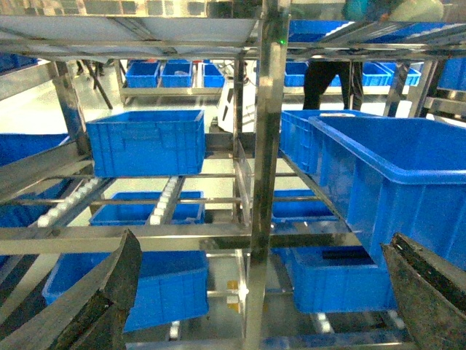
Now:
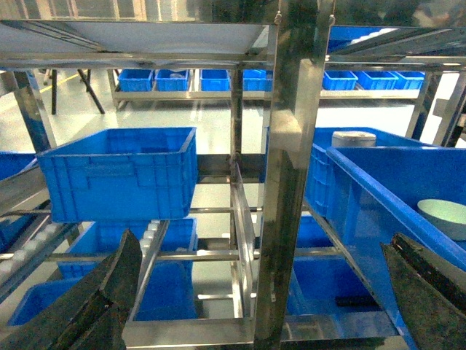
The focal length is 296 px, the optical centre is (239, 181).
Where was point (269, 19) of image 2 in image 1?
[258, 15]
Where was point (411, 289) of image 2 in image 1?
on the gripper
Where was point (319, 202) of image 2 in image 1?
[304, 162]
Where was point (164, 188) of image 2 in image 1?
[182, 150]
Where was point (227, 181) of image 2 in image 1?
[230, 157]
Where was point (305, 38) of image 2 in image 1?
[277, 28]
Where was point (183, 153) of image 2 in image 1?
[197, 122]
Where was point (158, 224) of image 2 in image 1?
[177, 179]
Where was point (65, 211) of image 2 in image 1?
[105, 168]
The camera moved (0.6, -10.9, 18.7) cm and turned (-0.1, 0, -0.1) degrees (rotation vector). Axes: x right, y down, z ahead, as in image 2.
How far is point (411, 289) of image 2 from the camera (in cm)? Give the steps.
Same point in image 1: it moves with the camera, so can't triangulate
Estimated depth ≈ 8.5 cm
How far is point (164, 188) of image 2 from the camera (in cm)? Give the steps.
Same point in image 1: (182, 150)
Lens distortion: small
Without the rotation = (182, 150) rotated by (0.1, 0, 0.1) degrees = (182, 149)
Shift in y = 149 - 188 = -39 px
Pixels from centre = 149 - 181 = -32 px
Depth = (focal length · move down - pixels from centre · move ahead) / shift = (296 · (-10.9) - (-32) · 18.7) / (-39) = (-3226.4 - (-598.4)) / (-39) = -2628 / (-39) = 67.4 cm
